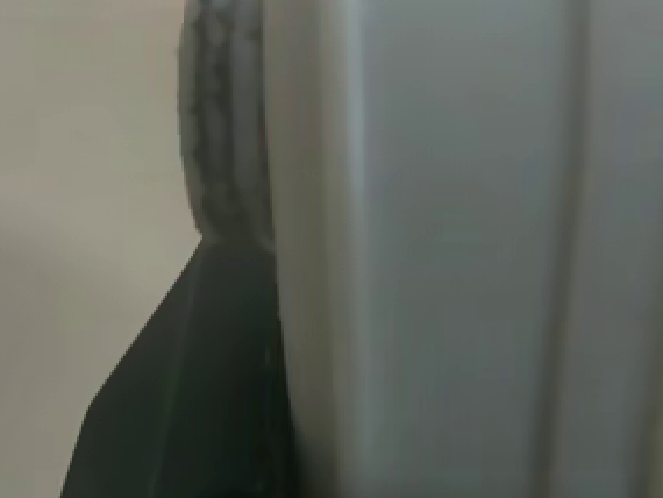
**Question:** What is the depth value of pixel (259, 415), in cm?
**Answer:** 6.1 cm

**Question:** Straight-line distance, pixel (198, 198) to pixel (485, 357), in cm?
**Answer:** 2.5 cm

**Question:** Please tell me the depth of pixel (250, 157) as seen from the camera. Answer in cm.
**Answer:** 6.4 cm

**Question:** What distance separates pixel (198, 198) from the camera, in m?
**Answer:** 0.068 m

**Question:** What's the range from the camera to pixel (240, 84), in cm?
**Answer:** 6.3 cm

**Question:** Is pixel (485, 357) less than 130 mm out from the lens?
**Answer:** Yes

